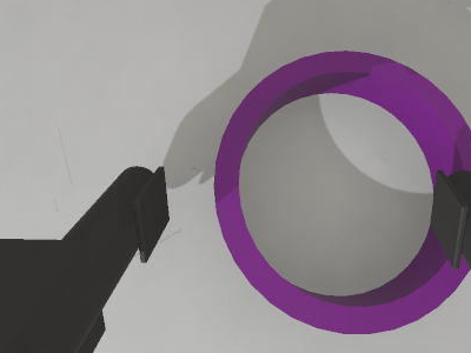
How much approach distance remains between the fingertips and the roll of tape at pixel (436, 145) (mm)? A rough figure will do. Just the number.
26

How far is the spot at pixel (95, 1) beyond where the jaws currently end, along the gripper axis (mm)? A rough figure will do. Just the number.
47

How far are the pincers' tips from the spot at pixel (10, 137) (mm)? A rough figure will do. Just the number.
103

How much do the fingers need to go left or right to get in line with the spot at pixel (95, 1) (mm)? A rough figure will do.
left: 79

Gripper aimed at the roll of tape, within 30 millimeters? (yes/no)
No

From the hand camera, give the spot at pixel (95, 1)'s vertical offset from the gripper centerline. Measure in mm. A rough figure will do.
up: 57

